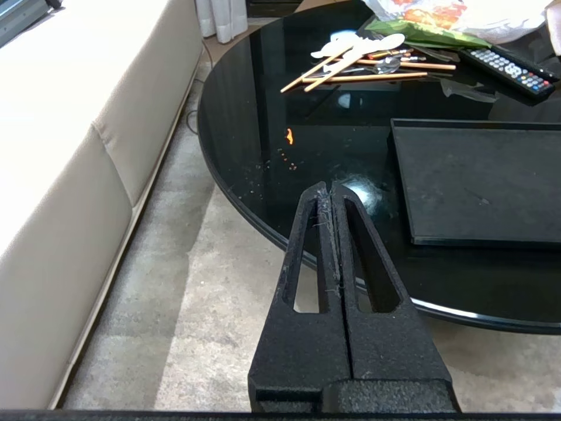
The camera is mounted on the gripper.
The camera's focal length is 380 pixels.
Q: Report the depth value at the spot at (245, 356).
1. 83.3 cm
2. 57.7 cm
3. 40.0 cm
4. 120.3 cm
A: 1
Q: Which lies at the greater depth: the spot at (201, 131) or the spot at (181, 243)?
1. the spot at (201, 131)
2. the spot at (181, 243)
A: 2
Q: Estimate the camera's range to the spot at (12, 288).
1. 26.6 cm
2. 55.8 cm
A: 2
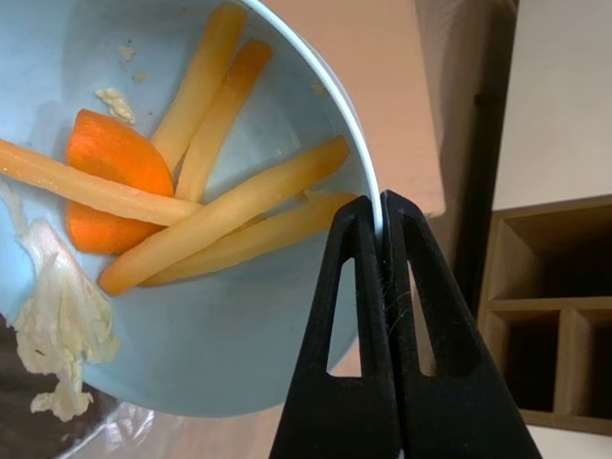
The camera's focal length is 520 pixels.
Q: Report the depth value at the spot at (551, 231).
1. 92.0 cm
2. 47.4 cm
3. 178.7 cm
4. 24.4 cm
A: 1
Q: Estimate the camera's range to the spot at (206, 364).
1. 10.7 cm
2. 16.2 cm
A: 2
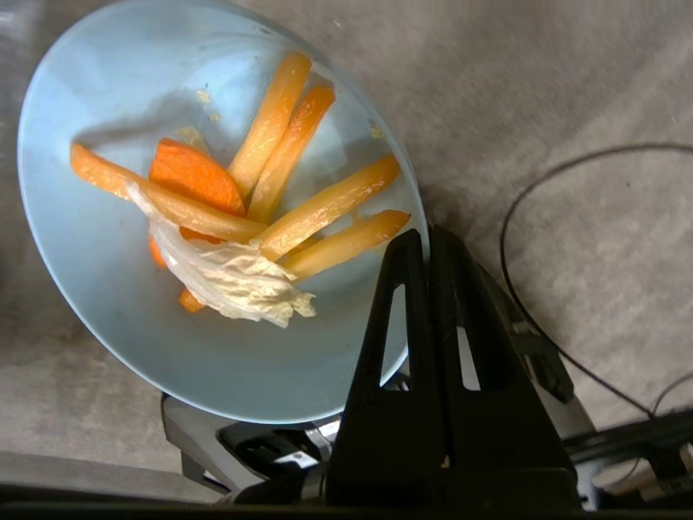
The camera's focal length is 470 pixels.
Q: Report the depth value at the spot at (428, 27).
1. 33.1 cm
2. 50.7 cm
3. 77.7 cm
A: 2
Q: Estimate the camera's range to the spot at (561, 214).
1. 42.4 cm
2. 177.0 cm
3. 109.9 cm
4. 68.3 cm
A: 4
